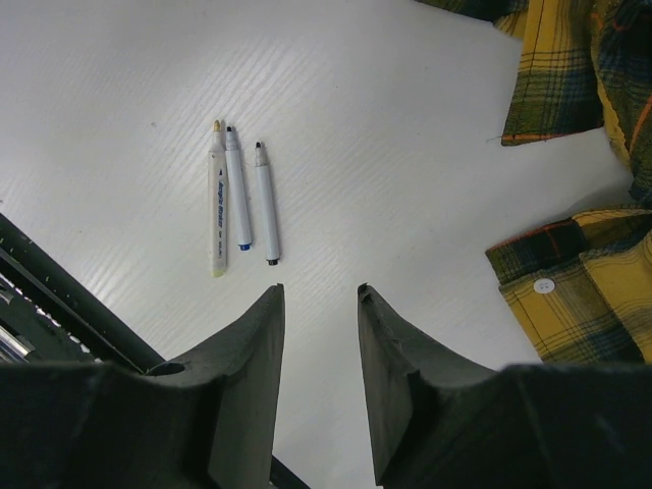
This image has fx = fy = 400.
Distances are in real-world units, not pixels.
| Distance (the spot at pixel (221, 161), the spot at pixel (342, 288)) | 12.4 cm |
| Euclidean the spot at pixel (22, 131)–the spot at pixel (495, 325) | 37.8 cm |
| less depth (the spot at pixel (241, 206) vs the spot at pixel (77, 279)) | The spot at pixel (241, 206) |
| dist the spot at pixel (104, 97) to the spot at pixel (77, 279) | 15.1 cm |
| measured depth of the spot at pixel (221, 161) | 27.2 cm |
